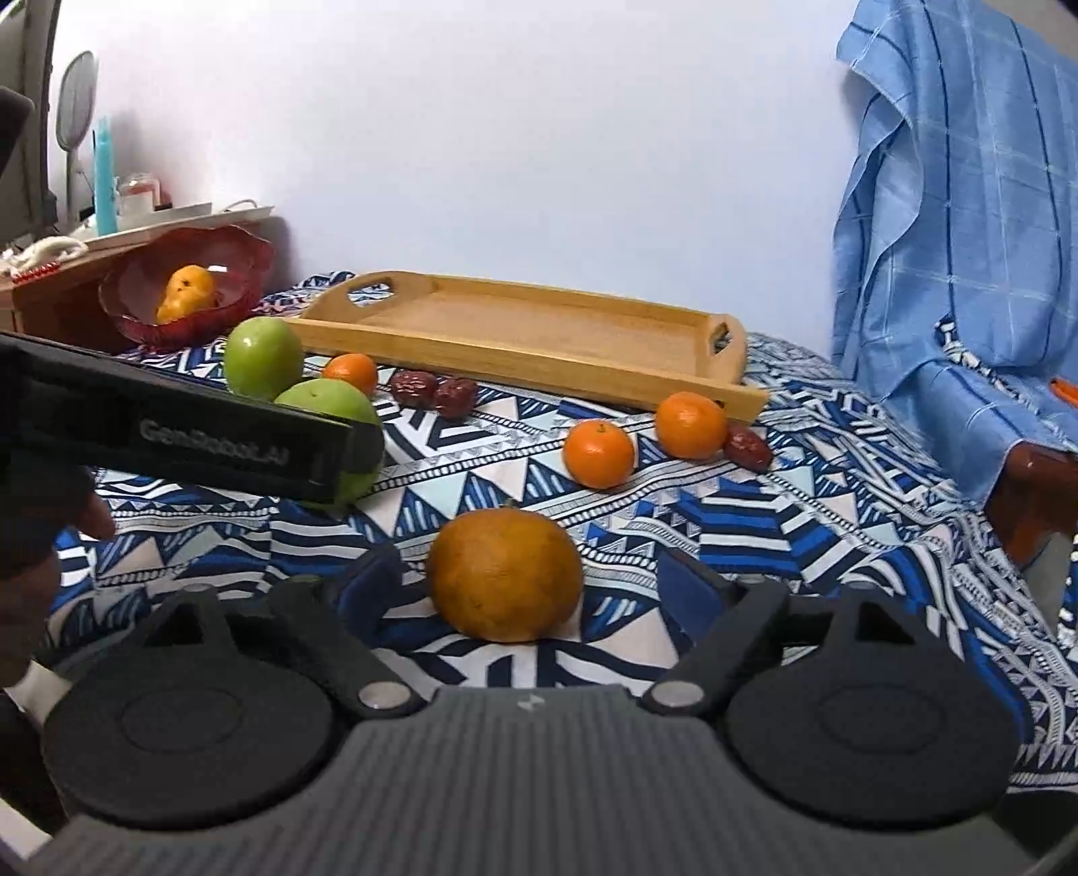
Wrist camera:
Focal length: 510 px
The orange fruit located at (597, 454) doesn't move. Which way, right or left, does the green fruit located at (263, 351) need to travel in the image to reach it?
Right

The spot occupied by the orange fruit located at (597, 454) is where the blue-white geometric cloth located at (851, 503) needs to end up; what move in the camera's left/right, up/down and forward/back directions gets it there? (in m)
Left: 0.151 m, up: 0.031 m, back: 0.013 m

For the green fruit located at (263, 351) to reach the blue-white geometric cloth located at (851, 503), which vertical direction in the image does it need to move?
Down

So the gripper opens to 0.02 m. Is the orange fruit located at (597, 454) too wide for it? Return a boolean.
True

